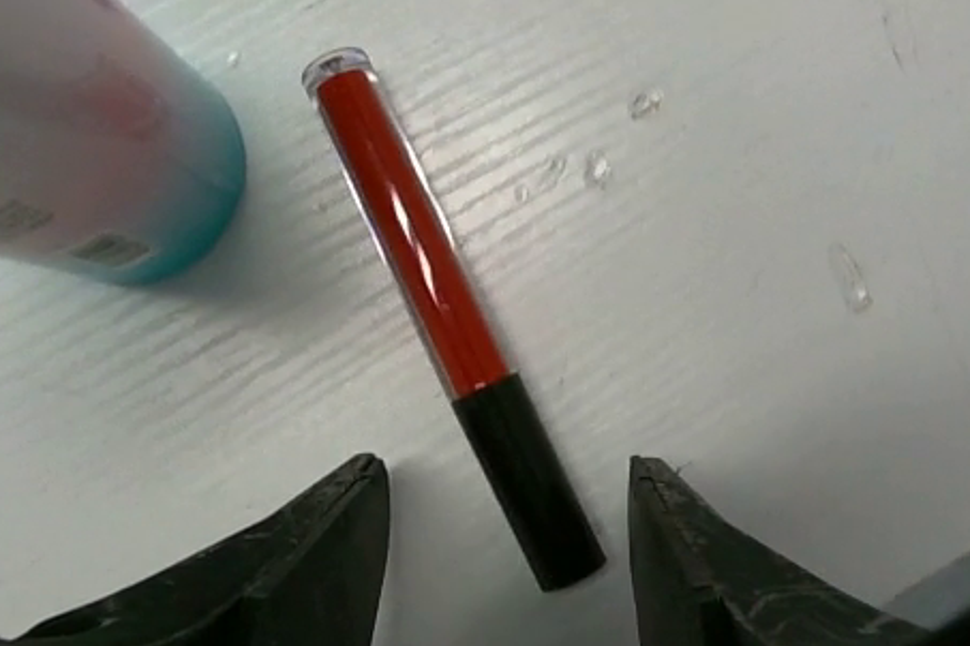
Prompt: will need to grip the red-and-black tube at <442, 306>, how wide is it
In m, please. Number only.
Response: 0.013

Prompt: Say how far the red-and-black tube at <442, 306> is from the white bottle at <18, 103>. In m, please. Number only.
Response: 0.076

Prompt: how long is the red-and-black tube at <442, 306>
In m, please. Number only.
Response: 0.111

